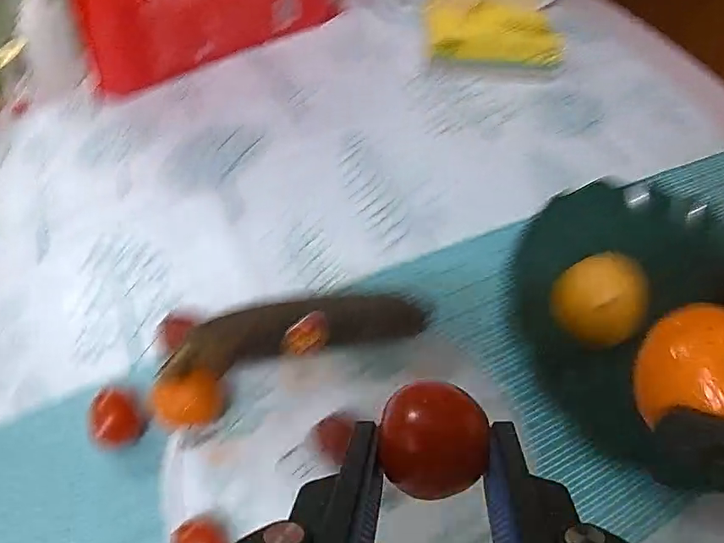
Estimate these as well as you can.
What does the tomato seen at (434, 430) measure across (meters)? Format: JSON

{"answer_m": 0.025}

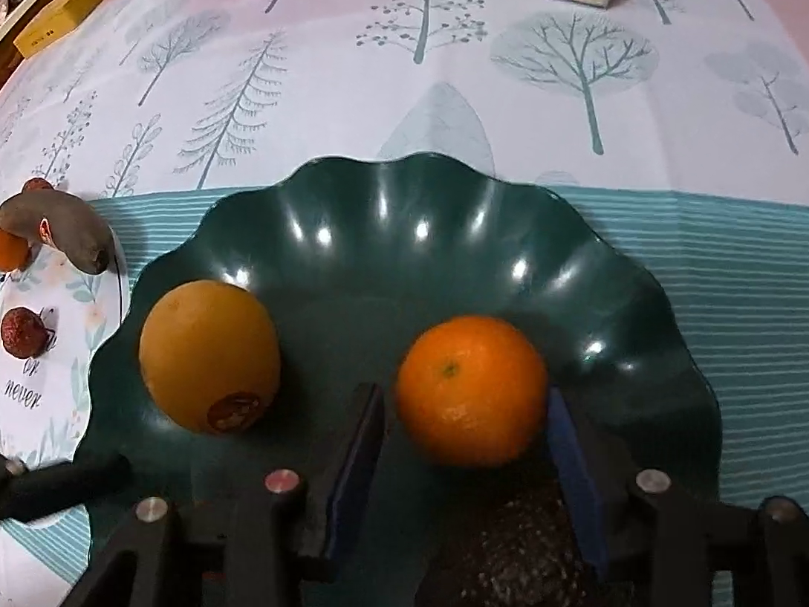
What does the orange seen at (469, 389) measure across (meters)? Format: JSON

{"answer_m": 0.041}

